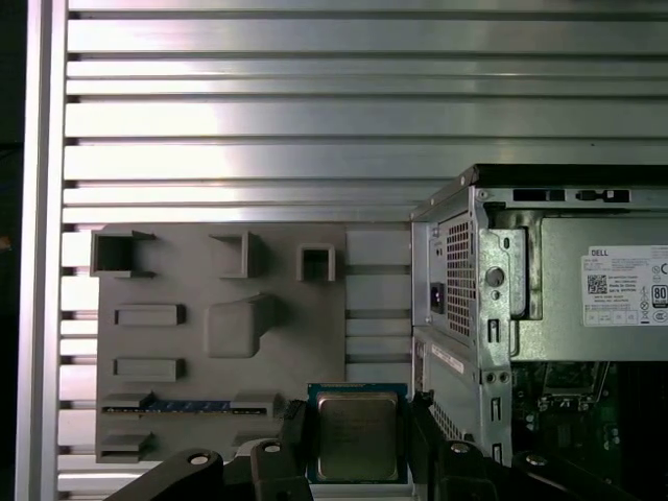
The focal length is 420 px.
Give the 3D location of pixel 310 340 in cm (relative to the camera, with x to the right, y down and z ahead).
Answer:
(-1.9, 7.5, 36.7)

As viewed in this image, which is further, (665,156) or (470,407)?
(665,156)

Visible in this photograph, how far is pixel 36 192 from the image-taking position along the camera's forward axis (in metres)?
0.375

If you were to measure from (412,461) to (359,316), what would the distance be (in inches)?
9.42

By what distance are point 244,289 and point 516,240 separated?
23.7 centimetres

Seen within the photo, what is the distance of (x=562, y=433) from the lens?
0.352 m

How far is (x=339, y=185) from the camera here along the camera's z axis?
37.9cm

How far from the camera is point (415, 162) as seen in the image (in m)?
0.380

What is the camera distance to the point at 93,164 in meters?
0.380

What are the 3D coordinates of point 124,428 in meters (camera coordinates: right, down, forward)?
(-0.183, 0.152, 0.361)

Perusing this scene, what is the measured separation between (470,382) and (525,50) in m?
0.329

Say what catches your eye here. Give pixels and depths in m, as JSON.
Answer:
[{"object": "cpu", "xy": [357, 436], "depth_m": 0.150}]

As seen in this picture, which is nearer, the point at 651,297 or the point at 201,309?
the point at 651,297

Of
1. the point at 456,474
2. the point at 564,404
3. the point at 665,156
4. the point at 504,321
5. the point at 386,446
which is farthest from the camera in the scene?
the point at 665,156

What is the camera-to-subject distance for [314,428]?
15.1 centimetres

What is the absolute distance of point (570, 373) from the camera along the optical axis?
1.160ft

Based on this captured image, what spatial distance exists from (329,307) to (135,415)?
0.626ft

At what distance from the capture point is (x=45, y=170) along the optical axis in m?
0.379
